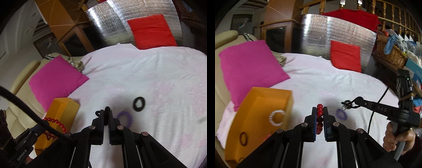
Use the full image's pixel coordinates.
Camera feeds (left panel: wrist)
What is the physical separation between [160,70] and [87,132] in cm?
34.6

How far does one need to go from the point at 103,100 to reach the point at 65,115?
0.16 metres

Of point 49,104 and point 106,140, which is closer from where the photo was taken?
point 106,140

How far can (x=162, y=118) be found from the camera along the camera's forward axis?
0.16 m

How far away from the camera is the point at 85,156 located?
0.141ft

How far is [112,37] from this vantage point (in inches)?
30.87

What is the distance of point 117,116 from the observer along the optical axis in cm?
23.6

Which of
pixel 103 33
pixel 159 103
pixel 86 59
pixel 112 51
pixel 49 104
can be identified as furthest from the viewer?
pixel 103 33

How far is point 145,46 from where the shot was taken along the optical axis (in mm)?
518

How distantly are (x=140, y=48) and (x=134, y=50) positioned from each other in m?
0.16

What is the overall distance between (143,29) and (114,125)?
794mm

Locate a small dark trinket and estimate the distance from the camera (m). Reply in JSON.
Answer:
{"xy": [106, 109], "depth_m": 0.123}

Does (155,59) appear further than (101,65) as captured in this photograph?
No

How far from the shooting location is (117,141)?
0.07 metres

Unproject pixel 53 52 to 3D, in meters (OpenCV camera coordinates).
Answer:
(-2.736, -2.088, 3.234)

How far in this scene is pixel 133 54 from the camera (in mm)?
446

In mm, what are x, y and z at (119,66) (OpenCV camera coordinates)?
(86, -142, 444)

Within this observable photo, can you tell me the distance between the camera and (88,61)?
1.896 feet
